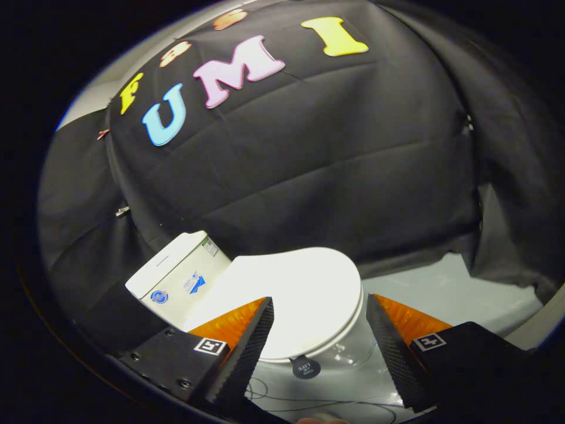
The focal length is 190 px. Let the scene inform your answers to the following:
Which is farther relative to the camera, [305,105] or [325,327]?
[305,105]

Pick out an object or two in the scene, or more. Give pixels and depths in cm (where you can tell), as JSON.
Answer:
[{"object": "pale floor", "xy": [444, 294], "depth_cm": 38.4}, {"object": "bowl", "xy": [338, 359]}]

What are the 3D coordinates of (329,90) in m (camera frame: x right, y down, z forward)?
(0.127, -0.457, 0.500)

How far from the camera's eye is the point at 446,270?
45.4 cm

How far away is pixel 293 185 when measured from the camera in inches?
26.57

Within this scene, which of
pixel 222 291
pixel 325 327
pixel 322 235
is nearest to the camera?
pixel 325 327

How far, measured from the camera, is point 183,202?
878 mm

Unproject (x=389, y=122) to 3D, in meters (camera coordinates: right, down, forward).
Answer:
(0.326, -0.339, 0.488)

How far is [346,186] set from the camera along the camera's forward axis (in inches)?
24.28

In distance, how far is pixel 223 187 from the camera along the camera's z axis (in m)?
0.767

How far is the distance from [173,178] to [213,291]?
0.650m

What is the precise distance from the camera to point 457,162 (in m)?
0.441

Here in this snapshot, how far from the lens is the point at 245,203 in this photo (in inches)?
30.25

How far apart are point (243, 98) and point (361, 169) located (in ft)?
1.714

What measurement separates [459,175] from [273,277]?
72.0 centimetres

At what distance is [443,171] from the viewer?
18.74 inches

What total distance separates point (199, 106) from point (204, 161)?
11.03 inches

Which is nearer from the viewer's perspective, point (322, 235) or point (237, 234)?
point (322, 235)
